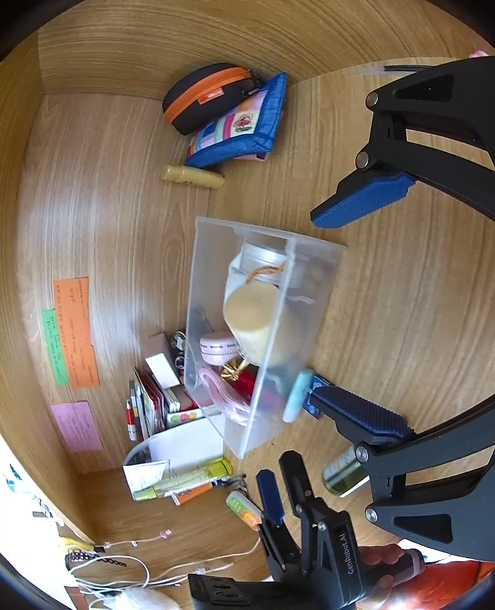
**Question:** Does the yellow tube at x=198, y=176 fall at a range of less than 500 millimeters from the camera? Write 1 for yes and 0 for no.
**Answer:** 1

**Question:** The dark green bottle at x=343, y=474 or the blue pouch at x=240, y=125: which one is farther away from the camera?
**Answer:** the blue pouch

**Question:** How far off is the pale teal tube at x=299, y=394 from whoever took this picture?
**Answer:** 239 millimeters

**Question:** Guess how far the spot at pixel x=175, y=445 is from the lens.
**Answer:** 357 millimeters

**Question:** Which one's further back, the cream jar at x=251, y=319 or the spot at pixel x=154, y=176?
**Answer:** the spot at pixel x=154, y=176

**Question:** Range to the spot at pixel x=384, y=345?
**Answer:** 180 millimeters

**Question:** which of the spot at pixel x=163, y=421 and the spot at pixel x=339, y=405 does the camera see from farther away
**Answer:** the spot at pixel x=163, y=421

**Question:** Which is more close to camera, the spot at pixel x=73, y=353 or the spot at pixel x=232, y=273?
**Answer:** the spot at pixel x=232, y=273

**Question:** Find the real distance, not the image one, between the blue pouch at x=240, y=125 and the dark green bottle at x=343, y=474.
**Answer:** 380 millimeters

